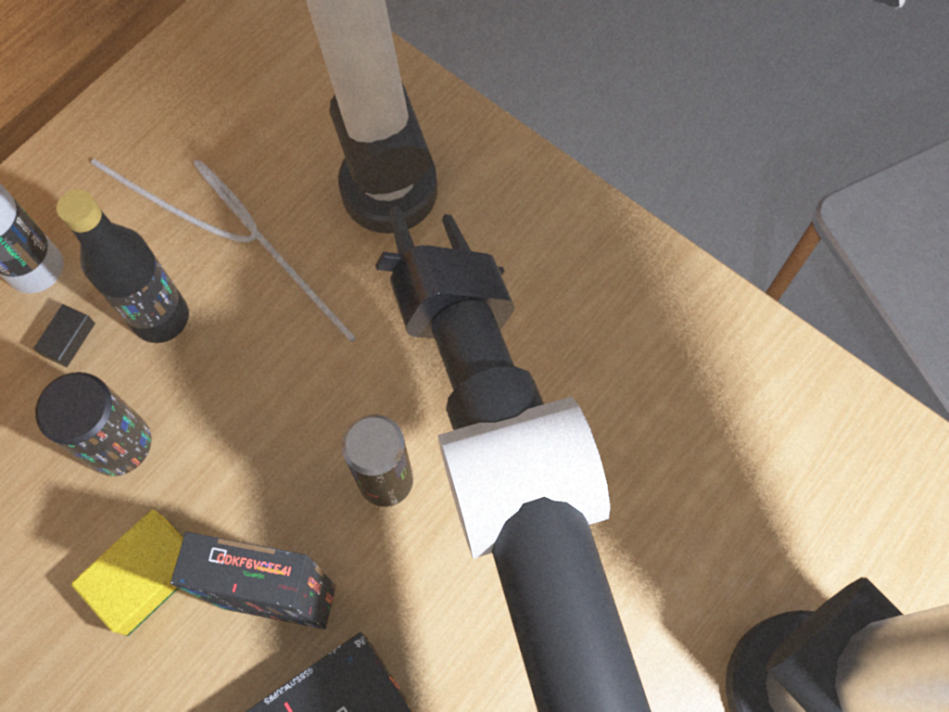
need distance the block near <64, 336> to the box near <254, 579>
15.1 inches.
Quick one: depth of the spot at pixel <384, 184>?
38.7 inches.
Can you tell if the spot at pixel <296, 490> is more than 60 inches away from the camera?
No.
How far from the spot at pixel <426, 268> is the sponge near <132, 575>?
15.9 inches.
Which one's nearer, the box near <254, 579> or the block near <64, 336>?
The box.
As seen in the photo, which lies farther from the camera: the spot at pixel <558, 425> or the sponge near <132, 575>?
The sponge near <132, 575>.
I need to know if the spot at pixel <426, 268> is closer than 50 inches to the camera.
Yes.
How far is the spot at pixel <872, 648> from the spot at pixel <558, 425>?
9.6 inches.
